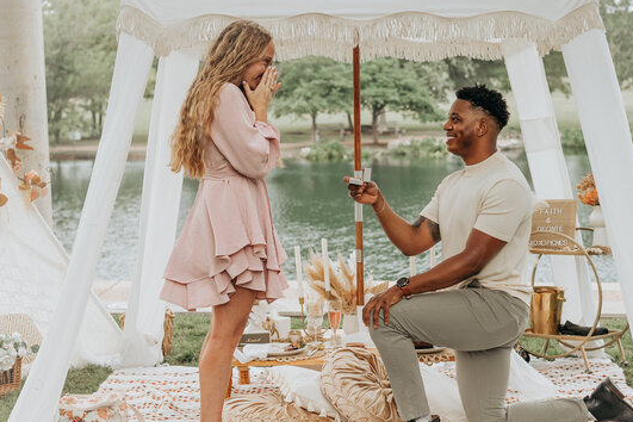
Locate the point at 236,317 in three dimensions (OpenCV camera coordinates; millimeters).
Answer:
(-294, 395, 3503)

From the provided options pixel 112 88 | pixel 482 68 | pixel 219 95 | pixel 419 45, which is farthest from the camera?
pixel 482 68

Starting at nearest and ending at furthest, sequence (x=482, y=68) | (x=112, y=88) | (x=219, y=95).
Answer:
1. (x=219, y=95)
2. (x=112, y=88)
3. (x=482, y=68)

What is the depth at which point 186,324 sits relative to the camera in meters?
6.32

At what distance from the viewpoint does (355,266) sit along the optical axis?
4621mm

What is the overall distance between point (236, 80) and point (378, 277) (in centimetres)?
679

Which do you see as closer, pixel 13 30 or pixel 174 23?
pixel 174 23

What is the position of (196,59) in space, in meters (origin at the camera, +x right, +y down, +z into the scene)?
(-0.65, -0.82, 5.13)

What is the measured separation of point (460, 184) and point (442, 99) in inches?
993

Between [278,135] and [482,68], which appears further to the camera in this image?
[482,68]

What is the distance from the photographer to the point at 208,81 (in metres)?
3.42

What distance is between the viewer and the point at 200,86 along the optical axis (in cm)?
342

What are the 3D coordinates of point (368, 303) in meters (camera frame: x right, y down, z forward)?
(0.20, 0.34, 3.49)

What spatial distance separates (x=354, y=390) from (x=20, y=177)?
2893 mm

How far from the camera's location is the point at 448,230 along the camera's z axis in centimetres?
364

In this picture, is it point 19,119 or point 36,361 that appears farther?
point 19,119

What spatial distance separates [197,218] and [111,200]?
613 millimetres

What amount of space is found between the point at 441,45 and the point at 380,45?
1.27ft

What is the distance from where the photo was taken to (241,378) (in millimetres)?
4483

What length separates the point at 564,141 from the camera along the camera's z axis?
31864mm

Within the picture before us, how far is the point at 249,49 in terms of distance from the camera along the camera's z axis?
346cm

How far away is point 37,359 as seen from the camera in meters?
3.72

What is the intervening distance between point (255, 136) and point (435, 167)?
77.7ft
